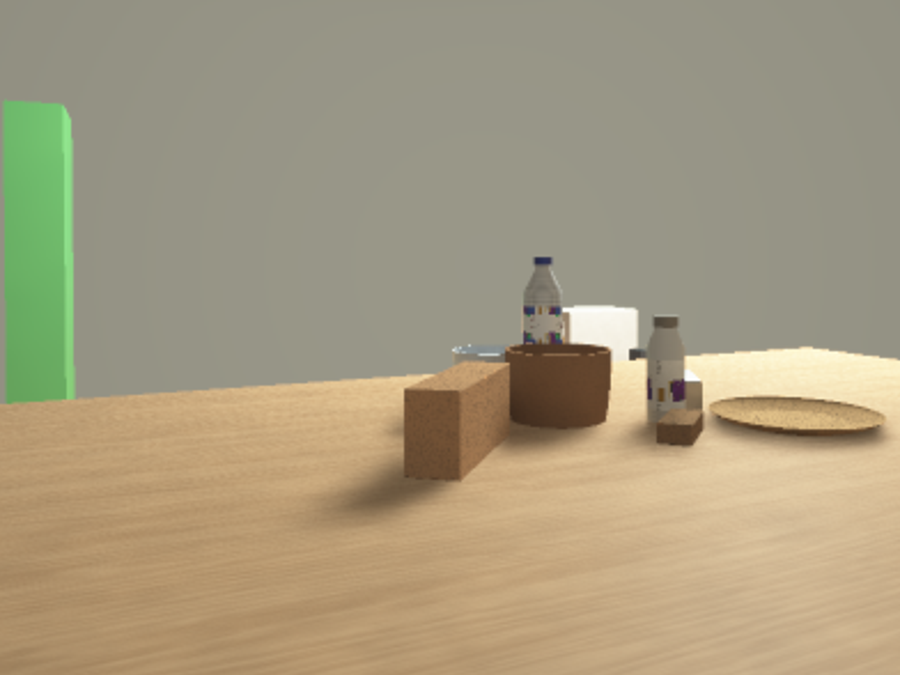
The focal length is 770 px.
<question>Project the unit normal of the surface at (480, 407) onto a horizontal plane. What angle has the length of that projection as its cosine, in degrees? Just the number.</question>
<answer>0</answer>
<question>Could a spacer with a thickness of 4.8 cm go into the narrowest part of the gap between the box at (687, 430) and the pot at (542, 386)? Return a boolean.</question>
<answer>true</answer>
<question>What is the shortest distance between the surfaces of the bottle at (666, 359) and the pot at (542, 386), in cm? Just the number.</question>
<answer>4.2</answer>
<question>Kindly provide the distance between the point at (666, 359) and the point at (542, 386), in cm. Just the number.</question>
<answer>15.5</answer>
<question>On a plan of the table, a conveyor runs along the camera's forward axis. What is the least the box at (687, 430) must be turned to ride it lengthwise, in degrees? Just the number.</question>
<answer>26</answer>
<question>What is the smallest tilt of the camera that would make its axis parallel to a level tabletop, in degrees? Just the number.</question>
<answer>6</answer>
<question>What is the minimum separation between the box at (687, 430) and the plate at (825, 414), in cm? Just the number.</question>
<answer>2.2</answer>
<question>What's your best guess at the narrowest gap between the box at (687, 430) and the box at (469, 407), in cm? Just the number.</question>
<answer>16.1</answer>
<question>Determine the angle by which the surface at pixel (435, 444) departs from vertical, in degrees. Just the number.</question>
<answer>0</answer>
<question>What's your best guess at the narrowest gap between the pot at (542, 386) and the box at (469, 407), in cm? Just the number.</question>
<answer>4.3</answer>
